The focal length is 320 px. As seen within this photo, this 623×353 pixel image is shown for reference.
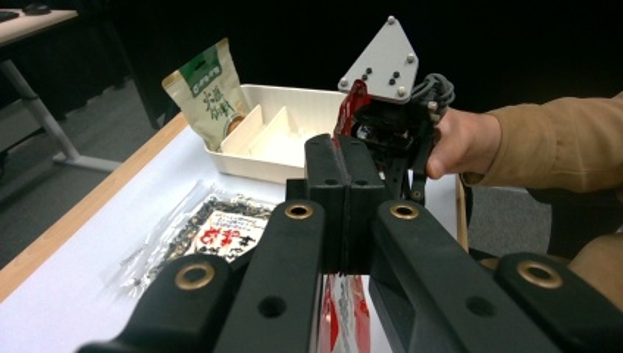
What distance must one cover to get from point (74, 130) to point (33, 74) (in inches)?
14.68

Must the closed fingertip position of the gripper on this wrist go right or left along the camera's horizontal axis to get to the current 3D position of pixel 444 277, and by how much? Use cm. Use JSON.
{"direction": "right", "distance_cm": 1.9}

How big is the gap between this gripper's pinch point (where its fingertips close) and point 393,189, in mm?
143

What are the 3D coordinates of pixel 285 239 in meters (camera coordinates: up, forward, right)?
(-0.013, 0.069, -0.006)

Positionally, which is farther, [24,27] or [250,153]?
[24,27]

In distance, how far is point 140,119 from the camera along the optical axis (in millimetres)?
2018

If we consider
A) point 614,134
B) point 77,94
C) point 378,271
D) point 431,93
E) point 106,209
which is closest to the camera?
point 378,271

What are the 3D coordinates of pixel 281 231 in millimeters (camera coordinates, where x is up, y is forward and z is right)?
(-12, 71, -7)

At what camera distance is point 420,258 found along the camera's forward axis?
0.062 meters

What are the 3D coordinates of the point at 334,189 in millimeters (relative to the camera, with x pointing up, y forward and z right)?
(-3, 86, 6)

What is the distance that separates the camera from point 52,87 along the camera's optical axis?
6.530 feet

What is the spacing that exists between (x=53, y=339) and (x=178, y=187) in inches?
9.37

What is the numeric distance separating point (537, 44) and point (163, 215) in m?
0.838

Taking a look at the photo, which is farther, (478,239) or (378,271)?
(478,239)

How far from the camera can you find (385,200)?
88mm

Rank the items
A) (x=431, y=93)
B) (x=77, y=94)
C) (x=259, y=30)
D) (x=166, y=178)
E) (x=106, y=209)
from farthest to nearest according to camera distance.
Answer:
1. (x=77, y=94)
2. (x=259, y=30)
3. (x=166, y=178)
4. (x=106, y=209)
5. (x=431, y=93)

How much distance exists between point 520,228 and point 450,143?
3.847 ft

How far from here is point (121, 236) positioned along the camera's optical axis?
0.437m

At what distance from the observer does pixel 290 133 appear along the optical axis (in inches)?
22.25

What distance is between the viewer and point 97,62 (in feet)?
7.348

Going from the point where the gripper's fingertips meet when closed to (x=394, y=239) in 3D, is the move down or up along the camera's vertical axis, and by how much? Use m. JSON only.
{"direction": "down", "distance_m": 0.018}

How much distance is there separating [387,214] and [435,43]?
79.8 centimetres

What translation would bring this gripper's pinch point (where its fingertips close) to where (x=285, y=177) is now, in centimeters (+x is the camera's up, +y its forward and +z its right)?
(-0.5, 36.0, -4.2)

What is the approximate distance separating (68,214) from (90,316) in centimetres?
23.3

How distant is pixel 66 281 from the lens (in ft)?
1.272

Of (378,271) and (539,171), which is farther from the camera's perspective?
(539,171)

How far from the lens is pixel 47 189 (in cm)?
158.7
